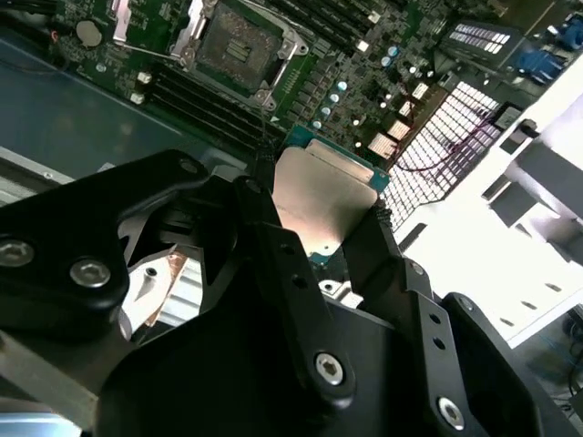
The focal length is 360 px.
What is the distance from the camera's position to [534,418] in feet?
0.253

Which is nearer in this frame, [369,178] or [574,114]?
[369,178]

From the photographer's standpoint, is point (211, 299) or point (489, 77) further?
point (489, 77)

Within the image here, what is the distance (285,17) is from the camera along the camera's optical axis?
292 millimetres

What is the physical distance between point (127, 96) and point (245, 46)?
11.7 cm

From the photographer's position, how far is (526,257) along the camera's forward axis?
450 millimetres

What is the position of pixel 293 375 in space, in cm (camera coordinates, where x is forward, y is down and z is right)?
(6.0, 2.6, 0.1)

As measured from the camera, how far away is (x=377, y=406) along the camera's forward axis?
0.067 metres

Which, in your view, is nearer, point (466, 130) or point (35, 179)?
point (35, 179)

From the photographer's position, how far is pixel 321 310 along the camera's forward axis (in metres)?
0.073

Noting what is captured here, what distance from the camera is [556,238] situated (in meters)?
0.424

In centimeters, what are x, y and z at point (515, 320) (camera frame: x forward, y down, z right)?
(51.1, 14.8, 32.2)

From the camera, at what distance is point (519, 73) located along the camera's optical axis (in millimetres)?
209

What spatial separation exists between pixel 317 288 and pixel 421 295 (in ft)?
0.123

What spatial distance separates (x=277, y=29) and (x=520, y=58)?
18.1 cm

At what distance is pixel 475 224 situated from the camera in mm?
424

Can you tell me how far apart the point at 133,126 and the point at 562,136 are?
0.414 meters

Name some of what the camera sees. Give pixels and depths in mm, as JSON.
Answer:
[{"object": "cpu", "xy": [323, 196], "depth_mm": 146}]
